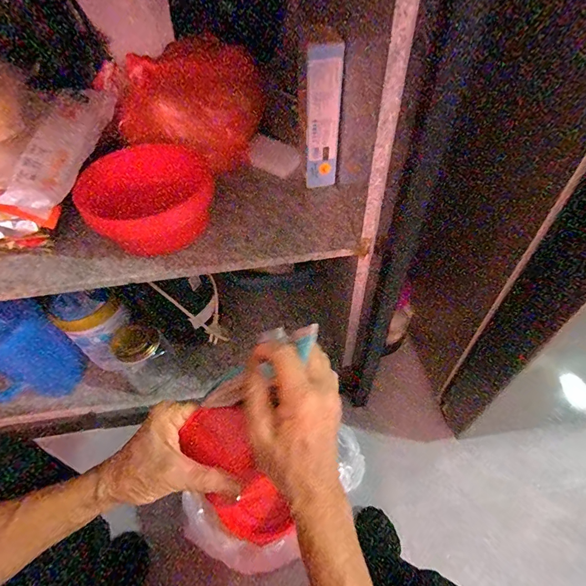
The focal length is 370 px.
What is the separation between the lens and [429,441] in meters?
0.761

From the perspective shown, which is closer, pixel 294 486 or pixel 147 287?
pixel 294 486

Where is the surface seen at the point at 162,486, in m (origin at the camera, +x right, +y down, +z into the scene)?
(-0.102, 0.150, 0.289)

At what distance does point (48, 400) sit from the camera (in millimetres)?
794

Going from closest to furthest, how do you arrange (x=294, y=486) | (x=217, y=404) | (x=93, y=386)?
(x=294, y=486) < (x=217, y=404) < (x=93, y=386)

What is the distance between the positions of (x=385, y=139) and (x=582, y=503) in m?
0.815

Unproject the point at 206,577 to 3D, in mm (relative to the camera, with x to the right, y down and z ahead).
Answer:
(-134, 442, 577)

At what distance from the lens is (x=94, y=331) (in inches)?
28.33

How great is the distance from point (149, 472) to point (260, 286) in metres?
0.539

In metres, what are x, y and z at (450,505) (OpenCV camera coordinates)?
(0.303, 0.411, 0.718)

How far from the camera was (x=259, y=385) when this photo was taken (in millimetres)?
284

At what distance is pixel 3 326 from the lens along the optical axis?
625 millimetres

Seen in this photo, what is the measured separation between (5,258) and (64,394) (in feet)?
1.312

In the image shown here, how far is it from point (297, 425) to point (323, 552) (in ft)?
0.271

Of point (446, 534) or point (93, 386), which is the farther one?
point (93, 386)

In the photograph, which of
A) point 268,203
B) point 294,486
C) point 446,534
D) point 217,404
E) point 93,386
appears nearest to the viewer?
point 294,486

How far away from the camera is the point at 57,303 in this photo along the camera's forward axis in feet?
2.163

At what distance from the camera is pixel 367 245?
1.636 ft

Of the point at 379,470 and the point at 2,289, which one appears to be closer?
the point at 2,289

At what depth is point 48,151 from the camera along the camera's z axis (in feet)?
1.619

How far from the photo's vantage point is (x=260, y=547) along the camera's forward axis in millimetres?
590

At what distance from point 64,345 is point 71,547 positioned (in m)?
0.378

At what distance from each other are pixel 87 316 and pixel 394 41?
0.662 metres
